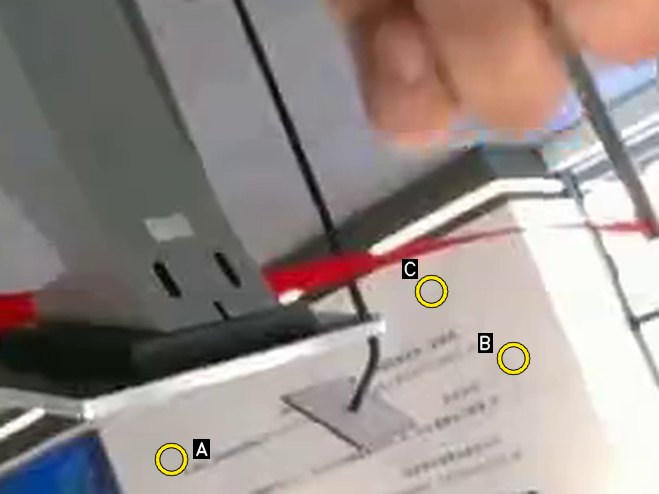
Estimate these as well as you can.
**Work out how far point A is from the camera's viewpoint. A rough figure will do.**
5.8 meters.

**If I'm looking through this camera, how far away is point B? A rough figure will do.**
5.3 meters.

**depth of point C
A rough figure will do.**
5.4 meters.

